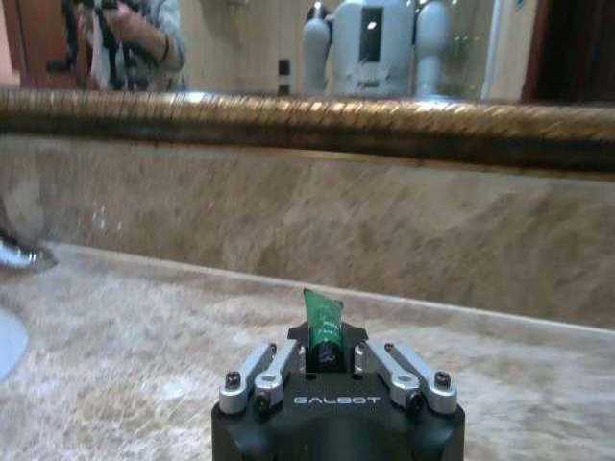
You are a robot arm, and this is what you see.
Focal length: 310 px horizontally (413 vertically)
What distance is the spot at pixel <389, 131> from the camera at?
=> 350 mm
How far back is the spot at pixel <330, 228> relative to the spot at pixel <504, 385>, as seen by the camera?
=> 125 mm
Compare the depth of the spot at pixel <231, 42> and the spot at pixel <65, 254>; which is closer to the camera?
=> the spot at pixel <65, 254>
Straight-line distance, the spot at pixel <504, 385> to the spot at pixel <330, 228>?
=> 215 mm
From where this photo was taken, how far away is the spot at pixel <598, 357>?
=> 304 mm
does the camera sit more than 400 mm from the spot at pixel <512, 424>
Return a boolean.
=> false
